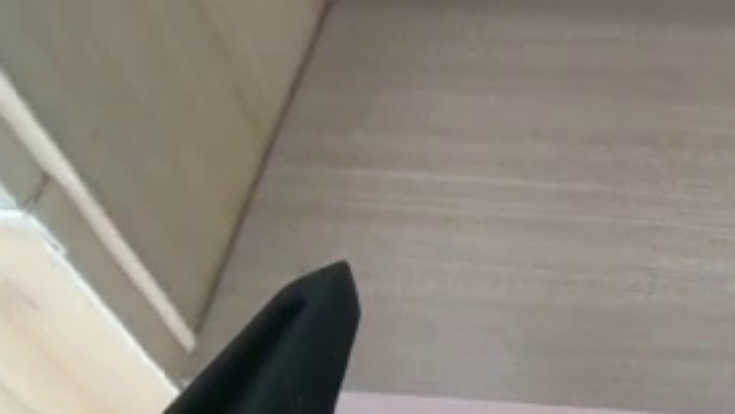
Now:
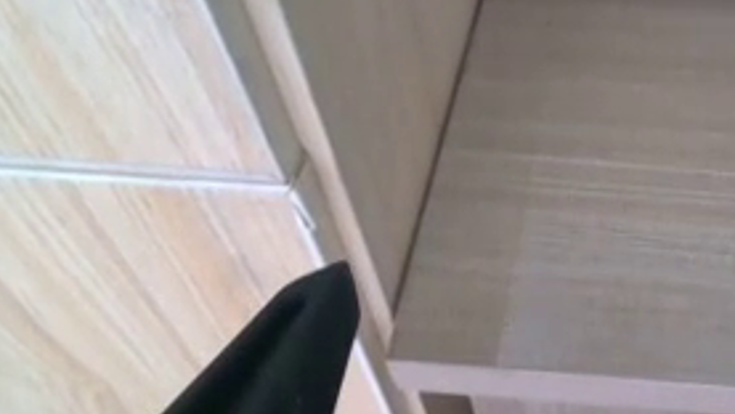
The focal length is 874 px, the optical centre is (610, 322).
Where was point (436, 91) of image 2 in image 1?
[255, 106]
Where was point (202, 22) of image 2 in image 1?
out of view
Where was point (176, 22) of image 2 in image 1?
out of view
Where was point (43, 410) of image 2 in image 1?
out of view
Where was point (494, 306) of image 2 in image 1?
hidden
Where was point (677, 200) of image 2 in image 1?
[498, 213]
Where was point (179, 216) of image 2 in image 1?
out of view
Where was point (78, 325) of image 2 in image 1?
out of view
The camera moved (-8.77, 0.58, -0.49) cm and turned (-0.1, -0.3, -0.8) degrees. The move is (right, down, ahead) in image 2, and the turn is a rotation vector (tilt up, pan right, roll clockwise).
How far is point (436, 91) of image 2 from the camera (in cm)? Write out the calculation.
Match in image 1: (255, 106)
Lens distortion: small
With the camera's turn undone = (255, 106) rotated by (0.1, 0.3, 0.8) degrees = (263, 100)
Shift in x = 263 - 436 = -173 px
Pixels from centre = 263 - 610 = -347 px
Depth = (focal length · move right - pixels from centre · move ahead) / shift = (874 · (-8.77) - (-347) · (-0.49)) / (-173) = (-7664.98 - 170.03) / (-173) = -7835.01 / (-173) = 45.3 cm
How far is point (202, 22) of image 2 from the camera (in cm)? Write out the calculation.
Match in image 1: out of view, so can't triangulate
Depth by eye ≈ 24.6 cm
